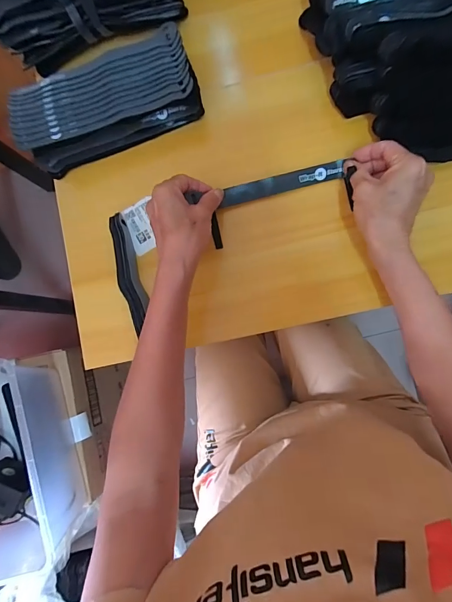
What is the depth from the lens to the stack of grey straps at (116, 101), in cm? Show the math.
Edge pixels: (14, 142), (192, 67)
Actual size across the line of sight ≈ 22.0 cm
Size in the image = sqrt((192 - 14)^2 + (142 - 67)^2) = 193 px
Focal length ≈ 350 px
Distance from the camera = focal length * actual size / size in the image = 350 * 22.0 / 193 = 39.9 cm
